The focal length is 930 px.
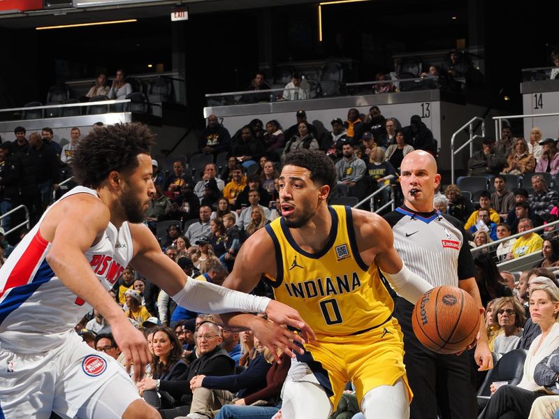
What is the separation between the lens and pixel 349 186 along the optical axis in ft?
50.9

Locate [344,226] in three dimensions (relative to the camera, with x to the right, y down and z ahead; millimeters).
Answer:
(355, 94, 5098)

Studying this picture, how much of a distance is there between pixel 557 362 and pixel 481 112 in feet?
50.0

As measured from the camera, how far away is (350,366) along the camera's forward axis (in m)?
5.01

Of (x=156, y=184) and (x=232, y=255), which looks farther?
(x=156, y=184)

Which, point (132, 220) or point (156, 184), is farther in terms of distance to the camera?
point (156, 184)

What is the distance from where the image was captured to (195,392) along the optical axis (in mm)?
8164

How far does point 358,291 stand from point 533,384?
2.92m

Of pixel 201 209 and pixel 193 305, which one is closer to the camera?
pixel 193 305

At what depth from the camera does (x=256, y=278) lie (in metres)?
5.14

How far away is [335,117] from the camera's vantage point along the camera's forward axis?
20312 mm

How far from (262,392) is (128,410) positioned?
12.4 feet

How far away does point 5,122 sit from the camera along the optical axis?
22.4 m

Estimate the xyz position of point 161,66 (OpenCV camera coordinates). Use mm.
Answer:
(-4158, -5016, 32625)

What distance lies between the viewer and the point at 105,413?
4156 millimetres

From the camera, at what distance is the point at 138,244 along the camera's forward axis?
4.62m

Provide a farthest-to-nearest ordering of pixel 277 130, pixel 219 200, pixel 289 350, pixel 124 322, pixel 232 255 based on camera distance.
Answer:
1. pixel 277 130
2. pixel 219 200
3. pixel 232 255
4. pixel 289 350
5. pixel 124 322

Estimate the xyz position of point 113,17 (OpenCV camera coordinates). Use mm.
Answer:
(-4339, -5015, 24297)

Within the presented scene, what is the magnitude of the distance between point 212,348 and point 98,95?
50.9 ft

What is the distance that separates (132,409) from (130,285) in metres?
10.5

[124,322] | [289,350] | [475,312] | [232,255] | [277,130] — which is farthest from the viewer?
[277,130]

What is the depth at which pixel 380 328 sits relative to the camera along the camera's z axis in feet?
16.8

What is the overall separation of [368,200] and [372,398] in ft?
35.2
